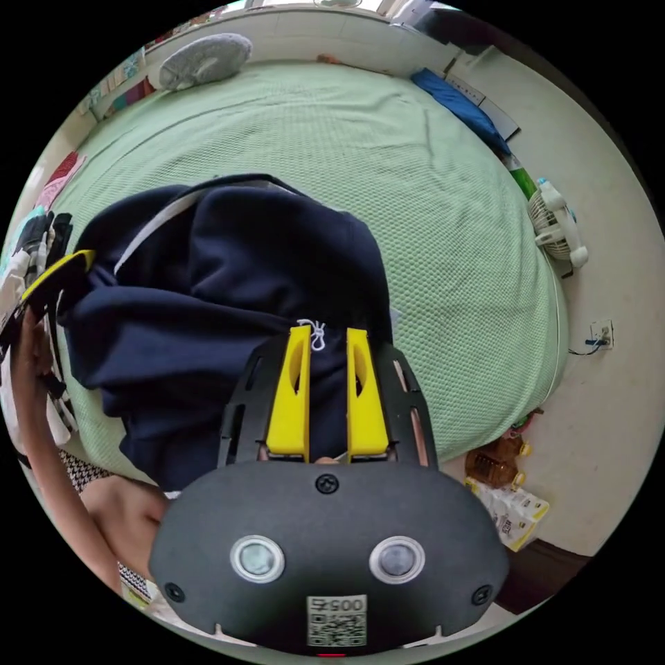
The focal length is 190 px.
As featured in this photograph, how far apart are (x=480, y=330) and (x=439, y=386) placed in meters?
0.117

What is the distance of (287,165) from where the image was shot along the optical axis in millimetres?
203

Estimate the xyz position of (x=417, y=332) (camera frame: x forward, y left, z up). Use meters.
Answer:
(0.218, -0.098, 0.005)

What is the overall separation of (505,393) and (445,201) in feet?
1.163

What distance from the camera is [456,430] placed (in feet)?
0.775

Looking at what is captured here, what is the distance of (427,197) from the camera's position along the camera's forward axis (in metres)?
0.242

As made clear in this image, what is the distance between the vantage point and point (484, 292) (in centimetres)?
25.4

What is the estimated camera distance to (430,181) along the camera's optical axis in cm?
25.1

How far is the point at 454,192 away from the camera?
0.877ft

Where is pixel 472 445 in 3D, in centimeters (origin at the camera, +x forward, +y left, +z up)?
(26.7, -25.0, -20.0)

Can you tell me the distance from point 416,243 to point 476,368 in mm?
202

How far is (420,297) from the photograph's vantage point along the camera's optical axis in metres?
0.222

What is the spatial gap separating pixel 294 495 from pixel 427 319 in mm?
229

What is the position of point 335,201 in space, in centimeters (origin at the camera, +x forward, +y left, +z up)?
(20.8, 0.0, 16.7)

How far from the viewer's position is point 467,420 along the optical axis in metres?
0.240

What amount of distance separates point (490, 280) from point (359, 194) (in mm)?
254

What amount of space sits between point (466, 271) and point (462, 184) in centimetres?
23.2

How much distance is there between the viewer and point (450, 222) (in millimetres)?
250
